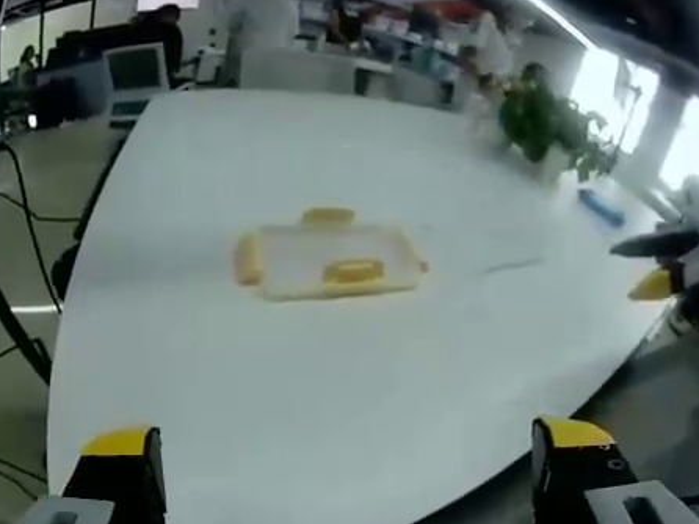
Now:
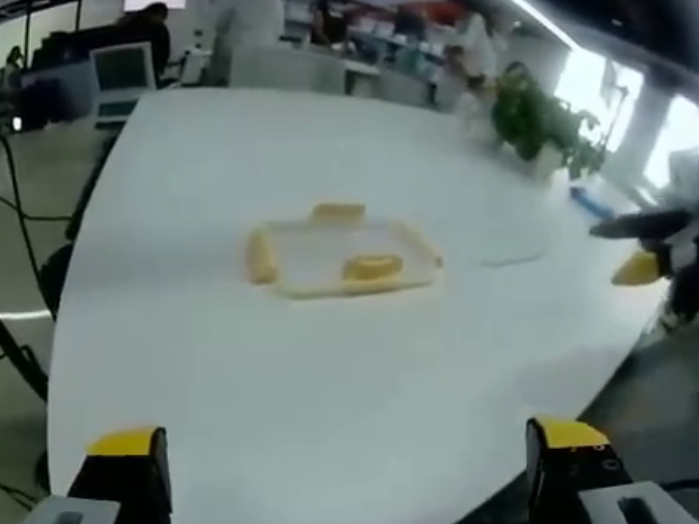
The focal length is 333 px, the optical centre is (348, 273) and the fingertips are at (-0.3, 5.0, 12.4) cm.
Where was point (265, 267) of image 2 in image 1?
[251, 269]
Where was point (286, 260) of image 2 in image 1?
[272, 263]
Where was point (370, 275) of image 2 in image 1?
[352, 278]
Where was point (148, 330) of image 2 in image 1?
[142, 327]
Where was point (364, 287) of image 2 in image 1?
[344, 290]
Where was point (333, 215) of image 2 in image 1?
[323, 220]
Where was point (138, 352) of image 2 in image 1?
[132, 347]
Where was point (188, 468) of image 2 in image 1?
[183, 468]
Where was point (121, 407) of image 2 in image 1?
[120, 402]
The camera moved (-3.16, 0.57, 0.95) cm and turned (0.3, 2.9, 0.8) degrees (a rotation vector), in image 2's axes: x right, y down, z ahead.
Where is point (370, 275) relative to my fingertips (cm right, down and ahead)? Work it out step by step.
In image 1: (352, 278)
Lens distortion: small
Without the rotation = (352, 278) rotated by (-0.3, -2.9, -0.8) degrees = (335, 280)
Disparity in x = 335 - 370 = -35 px
Pixels from centre = 335 - 348 = -13 px
Depth = (focal length * move right - pixels from centre * move ahead) / disparity = (333 * (-3.16) - (-13) * 0.95) / (-35) = (-1052.28 - (-12.35)) / (-35) = -1039.93 / (-35) = 29.7 cm
Right of the camera = (x - centre x) * depth / focal length = (370 - 348) * 29.7 / 333 = 2.0 cm
Down from the camera = (y - centre y) * depth / focal length = (275 - 273) * 29.7 / 333 = 0.2 cm
Offset = (right, down, depth) - fingertips = (2.0, 0.2, 29.7) - (-0.3, 5.0, 12.4) = (2.3, -4.8, 17.3) cm
Would the fingertips close on that exact spot? no
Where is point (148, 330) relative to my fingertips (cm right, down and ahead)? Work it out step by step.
In image 1: (142, 327)
Lens distortion: too large to triangulate
Estimated depth ≈ 22.4 cm
Right of the camera ≈ -15.6 cm
Down from the camera ≈ 4.4 cm
Offset = (right, down, depth) - fingertips = (-15.6, 4.4, 22.4) - (-0.3, 5.0, 12.4) = (-15.3, -0.6, 10.0) cm
Would the fingertips close on that exact spot? no
